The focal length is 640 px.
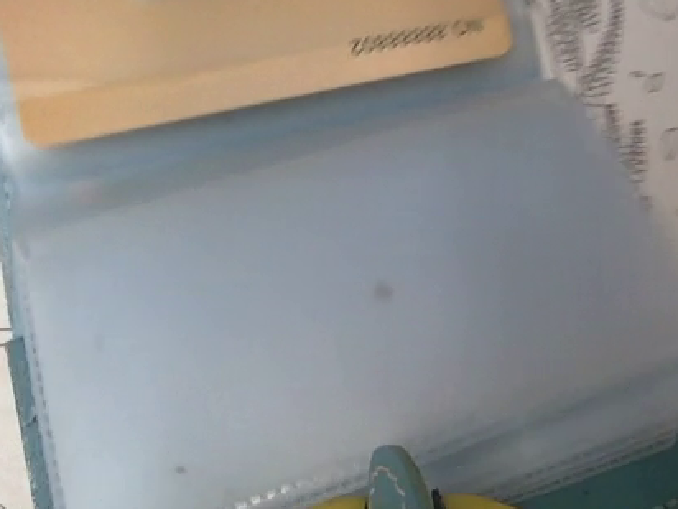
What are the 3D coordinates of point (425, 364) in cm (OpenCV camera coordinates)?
(1.4, 1.8, 10.2)

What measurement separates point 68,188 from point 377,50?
0.188 ft

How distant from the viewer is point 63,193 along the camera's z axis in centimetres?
10.9

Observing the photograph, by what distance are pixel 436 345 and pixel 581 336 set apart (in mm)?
28

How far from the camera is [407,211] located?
4.33 inches

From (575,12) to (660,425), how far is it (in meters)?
0.09

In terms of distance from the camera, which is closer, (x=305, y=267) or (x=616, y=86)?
(x=305, y=267)

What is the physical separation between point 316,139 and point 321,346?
3.7 centimetres

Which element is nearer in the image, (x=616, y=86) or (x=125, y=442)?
(x=125, y=442)

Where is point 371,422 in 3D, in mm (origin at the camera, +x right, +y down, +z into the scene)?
(5, 26, 98)

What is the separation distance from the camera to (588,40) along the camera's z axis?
0.426 ft

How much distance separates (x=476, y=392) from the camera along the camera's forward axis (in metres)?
0.10

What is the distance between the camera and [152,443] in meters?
0.10

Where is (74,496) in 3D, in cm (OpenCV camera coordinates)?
(-3.8, 3.5, 9.4)

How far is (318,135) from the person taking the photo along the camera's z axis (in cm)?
11.5

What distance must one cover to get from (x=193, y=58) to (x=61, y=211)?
0.109 ft

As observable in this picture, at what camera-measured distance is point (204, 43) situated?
0.11m

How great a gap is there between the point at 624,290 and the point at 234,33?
8.5 centimetres

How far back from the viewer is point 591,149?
4.95 inches

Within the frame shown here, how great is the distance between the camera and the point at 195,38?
11.3cm
